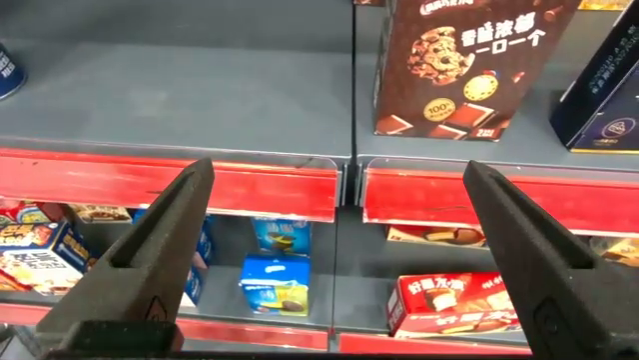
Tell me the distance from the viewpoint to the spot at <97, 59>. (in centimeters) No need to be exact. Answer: 30 centimeters
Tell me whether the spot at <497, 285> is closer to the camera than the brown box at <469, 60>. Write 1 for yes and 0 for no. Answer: 0
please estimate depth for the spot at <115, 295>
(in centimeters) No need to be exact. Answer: 7 centimeters
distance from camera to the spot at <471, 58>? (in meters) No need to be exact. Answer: 0.18 meters
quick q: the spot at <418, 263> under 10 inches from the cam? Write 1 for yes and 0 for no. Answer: 0
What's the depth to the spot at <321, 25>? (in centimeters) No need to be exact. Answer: 33 centimeters
